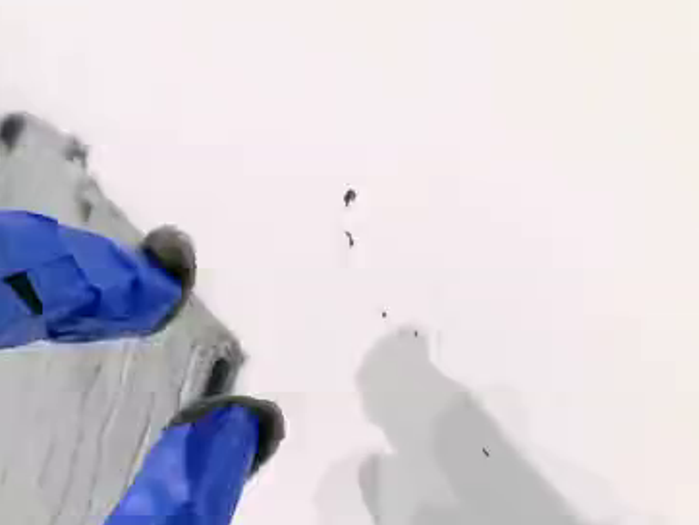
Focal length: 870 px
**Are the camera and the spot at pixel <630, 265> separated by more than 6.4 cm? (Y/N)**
Y

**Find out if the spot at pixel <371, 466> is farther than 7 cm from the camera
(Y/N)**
Y

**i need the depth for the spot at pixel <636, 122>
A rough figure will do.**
about 12 cm

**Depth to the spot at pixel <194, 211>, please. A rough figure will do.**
about 23 cm

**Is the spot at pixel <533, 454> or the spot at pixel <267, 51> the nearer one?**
the spot at pixel <533, 454>

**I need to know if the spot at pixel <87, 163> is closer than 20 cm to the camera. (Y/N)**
N

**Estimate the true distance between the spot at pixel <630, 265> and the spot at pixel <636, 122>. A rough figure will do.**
about 2 cm

